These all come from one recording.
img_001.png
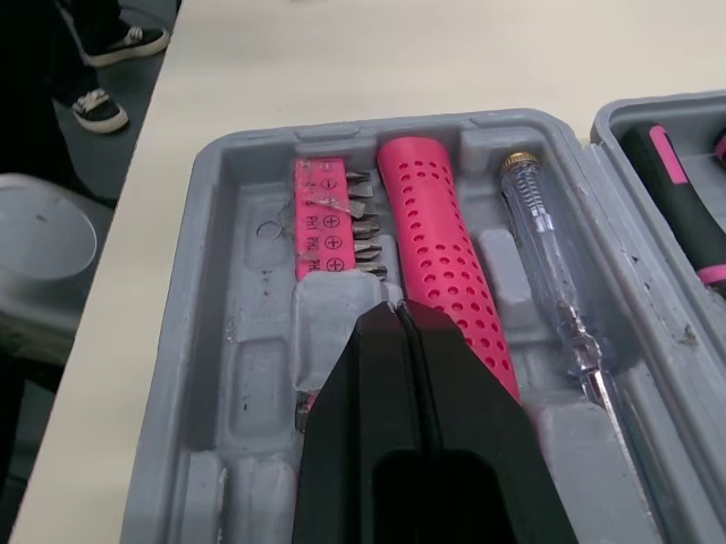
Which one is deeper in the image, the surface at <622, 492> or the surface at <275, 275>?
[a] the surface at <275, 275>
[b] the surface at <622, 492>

a

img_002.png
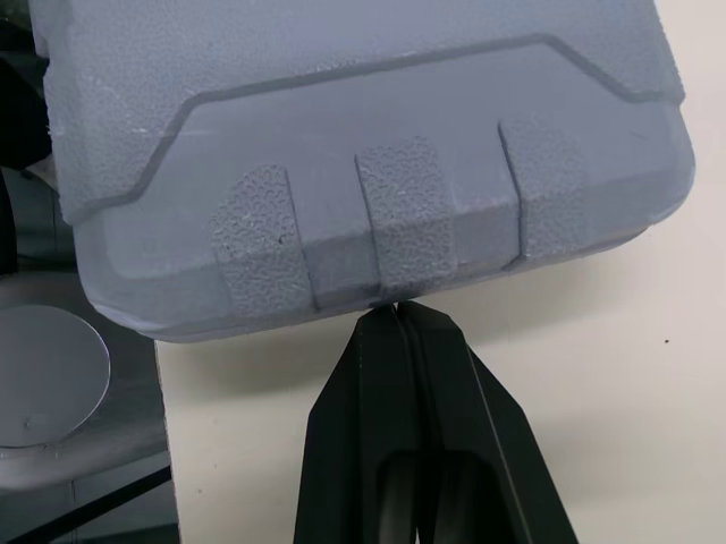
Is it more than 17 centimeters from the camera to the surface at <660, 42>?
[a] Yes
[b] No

b

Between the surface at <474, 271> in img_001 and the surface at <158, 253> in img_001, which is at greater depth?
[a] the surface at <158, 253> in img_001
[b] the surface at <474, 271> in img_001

a

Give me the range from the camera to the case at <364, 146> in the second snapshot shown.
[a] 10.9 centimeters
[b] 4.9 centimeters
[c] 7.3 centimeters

c

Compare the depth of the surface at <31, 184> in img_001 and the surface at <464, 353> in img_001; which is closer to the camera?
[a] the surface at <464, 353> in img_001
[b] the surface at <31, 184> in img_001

a

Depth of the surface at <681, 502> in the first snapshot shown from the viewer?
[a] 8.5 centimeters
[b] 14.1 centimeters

a

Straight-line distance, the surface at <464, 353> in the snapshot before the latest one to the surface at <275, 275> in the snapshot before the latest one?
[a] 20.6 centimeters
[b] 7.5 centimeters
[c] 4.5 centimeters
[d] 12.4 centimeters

b

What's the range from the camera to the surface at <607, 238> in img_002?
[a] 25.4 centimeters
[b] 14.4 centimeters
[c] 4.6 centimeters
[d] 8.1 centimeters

d

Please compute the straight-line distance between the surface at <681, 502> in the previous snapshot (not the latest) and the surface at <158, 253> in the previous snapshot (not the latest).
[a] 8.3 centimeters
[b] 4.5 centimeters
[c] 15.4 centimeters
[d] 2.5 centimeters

c

